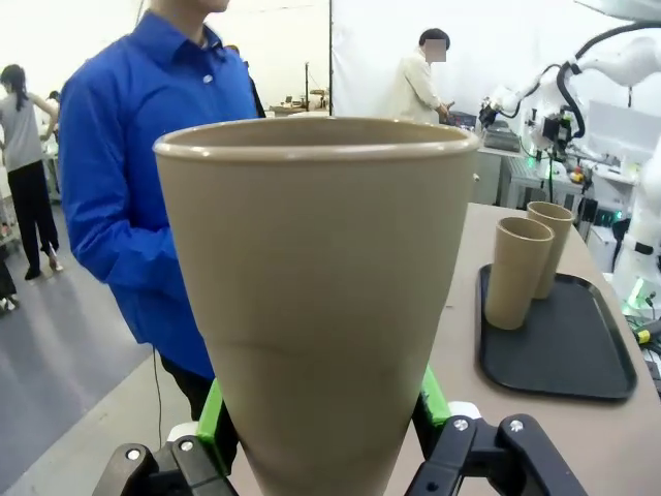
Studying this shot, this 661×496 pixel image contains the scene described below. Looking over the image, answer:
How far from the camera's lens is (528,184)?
6.895 feet

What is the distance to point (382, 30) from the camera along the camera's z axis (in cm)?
264.3

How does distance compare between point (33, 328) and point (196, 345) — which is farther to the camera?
point (33, 328)

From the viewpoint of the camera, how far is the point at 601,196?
2.105 metres

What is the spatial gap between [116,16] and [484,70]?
458.8 cm

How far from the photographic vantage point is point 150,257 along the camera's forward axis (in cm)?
51.6

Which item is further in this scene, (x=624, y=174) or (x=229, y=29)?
(x=229, y=29)

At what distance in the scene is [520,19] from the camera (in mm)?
2425

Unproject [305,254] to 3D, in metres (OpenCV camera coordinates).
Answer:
(-0.003, 0.000, 0.060)

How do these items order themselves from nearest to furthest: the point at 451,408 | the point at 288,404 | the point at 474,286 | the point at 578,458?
the point at 288,404, the point at 451,408, the point at 578,458, the point at 474,286

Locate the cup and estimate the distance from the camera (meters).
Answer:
(320, 300), 0.065 meters

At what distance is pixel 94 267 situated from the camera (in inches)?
19.87

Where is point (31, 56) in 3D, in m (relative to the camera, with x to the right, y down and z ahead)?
(-3.462, -2.341, 2.965)

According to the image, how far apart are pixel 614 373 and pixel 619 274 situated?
56.9cm

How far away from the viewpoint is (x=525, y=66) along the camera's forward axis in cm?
258.0

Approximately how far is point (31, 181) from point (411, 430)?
2.934m

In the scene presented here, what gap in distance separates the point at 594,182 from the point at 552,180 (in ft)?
1.576

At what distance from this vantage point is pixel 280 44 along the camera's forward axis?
4543 mm
